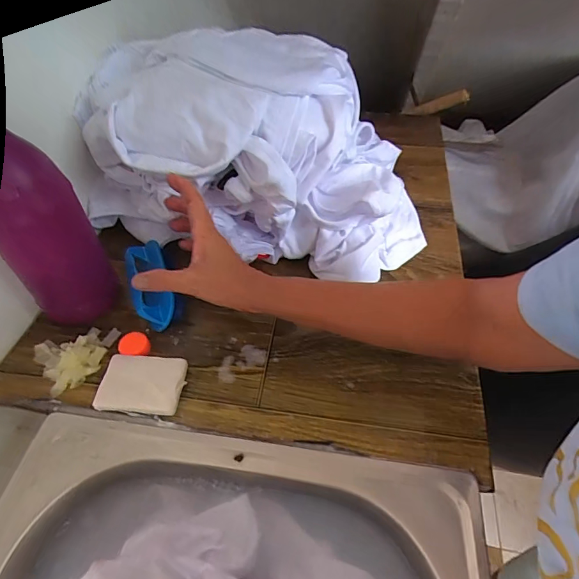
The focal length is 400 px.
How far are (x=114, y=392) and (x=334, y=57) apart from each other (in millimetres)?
454

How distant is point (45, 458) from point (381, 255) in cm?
41.8

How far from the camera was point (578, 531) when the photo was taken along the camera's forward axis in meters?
0.211

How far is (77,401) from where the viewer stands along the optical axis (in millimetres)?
400

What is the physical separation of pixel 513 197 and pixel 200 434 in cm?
97.4

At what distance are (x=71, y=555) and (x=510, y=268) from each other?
101.7 cm

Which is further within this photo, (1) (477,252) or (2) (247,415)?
(1) (477,252)

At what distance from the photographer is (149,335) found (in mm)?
449

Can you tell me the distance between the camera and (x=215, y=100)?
40.9 centimetres

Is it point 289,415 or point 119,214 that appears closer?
point 289,415

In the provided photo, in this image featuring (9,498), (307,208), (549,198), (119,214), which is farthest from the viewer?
(549,198)

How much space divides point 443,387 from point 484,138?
3.061ft

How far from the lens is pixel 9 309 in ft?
1.492

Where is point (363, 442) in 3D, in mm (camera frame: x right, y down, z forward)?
(70, 143, 372)

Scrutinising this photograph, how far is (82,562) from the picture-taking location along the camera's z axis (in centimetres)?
34.7

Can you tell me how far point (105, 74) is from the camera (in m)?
0.503

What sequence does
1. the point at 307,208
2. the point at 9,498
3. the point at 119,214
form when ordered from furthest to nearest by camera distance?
the point at 119,214, the point at 307,208, the point at 9,498

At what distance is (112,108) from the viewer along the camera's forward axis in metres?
0.435

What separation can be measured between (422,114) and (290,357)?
634 millimetres

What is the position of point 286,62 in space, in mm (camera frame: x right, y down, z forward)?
(-3, -261, 458)

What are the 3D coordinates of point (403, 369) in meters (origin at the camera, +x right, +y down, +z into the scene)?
(0.121, 0.085, 0.424)

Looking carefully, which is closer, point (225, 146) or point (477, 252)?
point (225, 146)

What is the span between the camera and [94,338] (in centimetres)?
44.7
